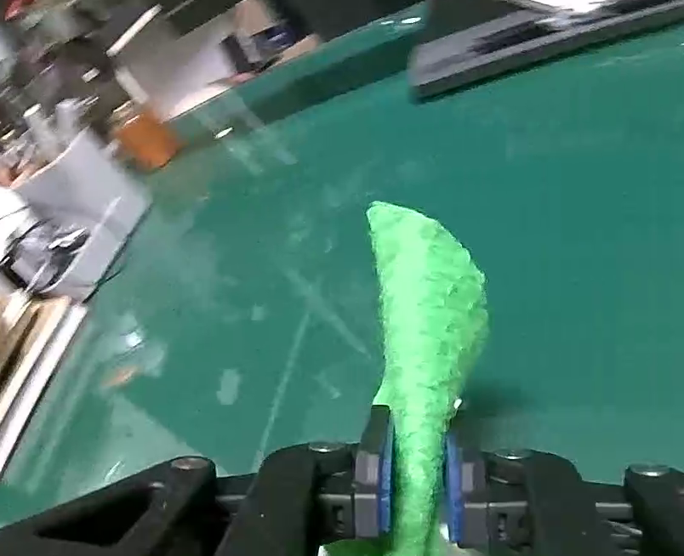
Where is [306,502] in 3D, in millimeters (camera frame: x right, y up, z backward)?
(-5, -30, -80)

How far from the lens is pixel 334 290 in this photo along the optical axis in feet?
1.000

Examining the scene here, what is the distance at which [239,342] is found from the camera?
12.66 inches

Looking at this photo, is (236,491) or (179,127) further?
(179,127)

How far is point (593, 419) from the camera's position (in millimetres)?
185

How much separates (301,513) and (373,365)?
18.0 cm

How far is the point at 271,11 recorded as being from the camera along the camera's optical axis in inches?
76.57

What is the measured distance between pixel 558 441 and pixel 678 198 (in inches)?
4.34

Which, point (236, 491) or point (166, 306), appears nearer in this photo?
point (236, 491)

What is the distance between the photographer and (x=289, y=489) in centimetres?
8.5

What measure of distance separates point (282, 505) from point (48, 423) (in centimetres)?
36.8

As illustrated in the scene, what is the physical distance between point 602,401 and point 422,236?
9.2 cm

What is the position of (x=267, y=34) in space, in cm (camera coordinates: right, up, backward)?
(-25.7, 79.2, -196.3)

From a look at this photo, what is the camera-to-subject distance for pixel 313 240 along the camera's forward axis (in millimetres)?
344

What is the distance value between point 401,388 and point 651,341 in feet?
0.358

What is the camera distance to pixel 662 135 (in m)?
0.248

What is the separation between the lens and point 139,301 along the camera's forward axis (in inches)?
16.50

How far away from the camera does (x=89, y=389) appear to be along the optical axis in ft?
1.256

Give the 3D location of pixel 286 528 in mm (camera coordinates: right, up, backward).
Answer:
(-7, -30, -73)

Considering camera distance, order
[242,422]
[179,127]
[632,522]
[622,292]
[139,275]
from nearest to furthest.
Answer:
[632,522]
[622,292]
[242,422]
[139,275]
[179,127]

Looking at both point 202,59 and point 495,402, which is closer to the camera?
point 495,402

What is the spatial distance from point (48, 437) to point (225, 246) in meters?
0.174

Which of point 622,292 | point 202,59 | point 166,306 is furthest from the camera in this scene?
point 202,59
